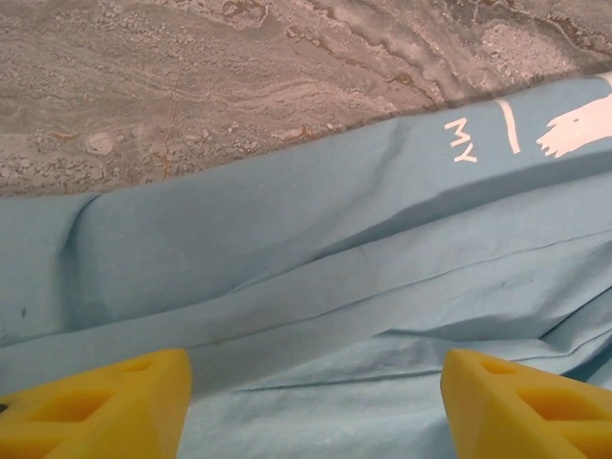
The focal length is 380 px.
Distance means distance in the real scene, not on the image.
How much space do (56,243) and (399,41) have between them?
19.0 cm

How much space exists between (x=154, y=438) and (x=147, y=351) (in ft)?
0.249

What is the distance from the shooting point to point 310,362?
16.1cm

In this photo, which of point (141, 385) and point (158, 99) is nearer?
point (141, 385)

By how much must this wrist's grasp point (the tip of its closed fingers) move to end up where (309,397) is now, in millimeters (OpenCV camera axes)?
(-2, 35, 64)

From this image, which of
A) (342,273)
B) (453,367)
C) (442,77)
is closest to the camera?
(453,367)

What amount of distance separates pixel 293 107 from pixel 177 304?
0.104m

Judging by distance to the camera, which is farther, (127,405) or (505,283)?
(505,283)

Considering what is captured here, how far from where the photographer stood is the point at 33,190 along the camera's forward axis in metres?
0.151

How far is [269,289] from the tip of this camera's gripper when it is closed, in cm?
7.3

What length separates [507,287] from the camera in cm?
18.5

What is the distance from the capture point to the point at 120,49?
0.549 feet

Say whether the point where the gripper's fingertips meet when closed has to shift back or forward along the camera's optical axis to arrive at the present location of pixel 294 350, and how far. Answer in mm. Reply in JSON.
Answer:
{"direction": "forward", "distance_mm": 64}

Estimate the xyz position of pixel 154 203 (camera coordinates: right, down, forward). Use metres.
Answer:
(-0.067, -0.011, 0.160)

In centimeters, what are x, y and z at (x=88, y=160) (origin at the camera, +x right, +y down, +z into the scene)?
(-9.4, -3.0, 15.7)

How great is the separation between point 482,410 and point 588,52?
0.250 m

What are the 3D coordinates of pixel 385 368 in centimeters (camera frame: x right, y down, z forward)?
(3.3, 6.2, 16.7)

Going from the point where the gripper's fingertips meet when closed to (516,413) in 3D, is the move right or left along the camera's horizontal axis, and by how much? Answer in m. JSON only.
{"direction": "right", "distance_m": 0.033}

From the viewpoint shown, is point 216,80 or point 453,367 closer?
point 453,367

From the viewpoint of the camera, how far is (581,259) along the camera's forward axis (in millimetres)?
196

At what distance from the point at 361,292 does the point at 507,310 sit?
0.076 m

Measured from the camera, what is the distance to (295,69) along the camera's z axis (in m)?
0.184

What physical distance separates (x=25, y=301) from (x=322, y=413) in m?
0.127

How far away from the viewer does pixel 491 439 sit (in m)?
0.070

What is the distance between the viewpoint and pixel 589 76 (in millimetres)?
220

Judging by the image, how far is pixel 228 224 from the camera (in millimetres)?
165

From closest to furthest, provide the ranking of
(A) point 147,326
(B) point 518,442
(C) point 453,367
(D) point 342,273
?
(B) point 518,442
(C) point 453,367
(A) point 147,326
(D) point 342,273
